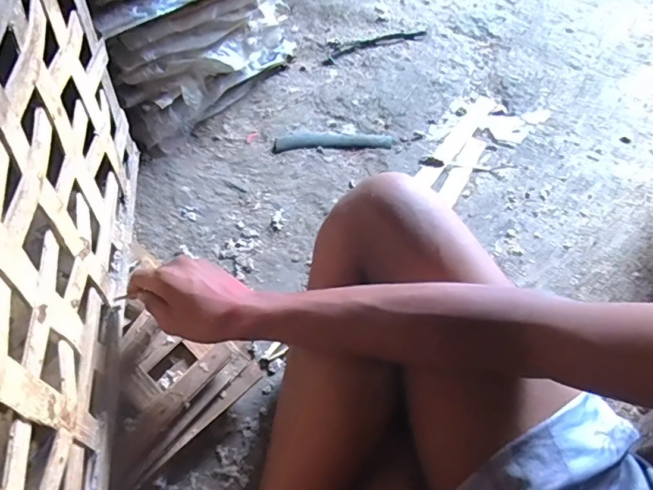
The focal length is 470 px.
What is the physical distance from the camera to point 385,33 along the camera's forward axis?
1004 mm

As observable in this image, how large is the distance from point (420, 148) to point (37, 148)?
596mm

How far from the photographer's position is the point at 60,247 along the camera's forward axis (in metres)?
0.387

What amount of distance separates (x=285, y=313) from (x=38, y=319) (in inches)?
7.50

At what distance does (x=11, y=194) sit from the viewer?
308 mm

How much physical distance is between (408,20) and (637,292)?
2.396 ft

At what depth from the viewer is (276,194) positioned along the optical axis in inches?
29.15

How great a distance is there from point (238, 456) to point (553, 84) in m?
0.863

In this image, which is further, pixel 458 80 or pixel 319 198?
pixel 458 80

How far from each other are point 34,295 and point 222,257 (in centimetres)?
33.4

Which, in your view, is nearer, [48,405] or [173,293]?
[48,405]

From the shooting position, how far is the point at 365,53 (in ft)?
3.145

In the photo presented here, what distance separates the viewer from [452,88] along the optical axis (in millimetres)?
891

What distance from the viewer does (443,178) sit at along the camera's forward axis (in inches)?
30.02

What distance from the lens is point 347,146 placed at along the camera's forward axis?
0.809m

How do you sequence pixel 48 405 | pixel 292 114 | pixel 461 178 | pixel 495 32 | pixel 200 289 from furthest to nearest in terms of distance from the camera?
pixel 495 32 > pixel 292 114 > pixel 461 178 > pixel 200 289 > pixel 48 405

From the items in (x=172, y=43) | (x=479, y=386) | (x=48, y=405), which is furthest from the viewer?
(x=172, y=43)

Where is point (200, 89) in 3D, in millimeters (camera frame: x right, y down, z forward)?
(-204, -250, 760)

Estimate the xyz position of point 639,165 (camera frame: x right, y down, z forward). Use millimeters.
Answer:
(538, -136, 810)

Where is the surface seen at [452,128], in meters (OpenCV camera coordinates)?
(0.223, -0.207, 0.835)

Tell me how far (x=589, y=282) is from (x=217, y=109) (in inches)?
26.20

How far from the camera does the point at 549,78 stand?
0.925 meters

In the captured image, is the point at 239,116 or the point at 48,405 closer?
the point at 48,405
